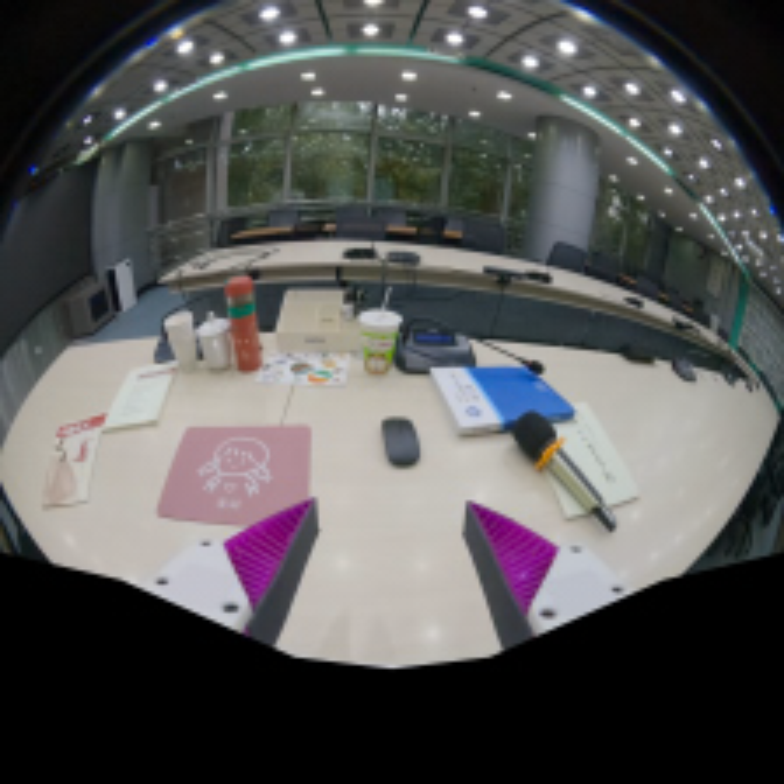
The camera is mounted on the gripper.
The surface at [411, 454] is 1.9 cm above the table.
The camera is 38.8 cm above the table.
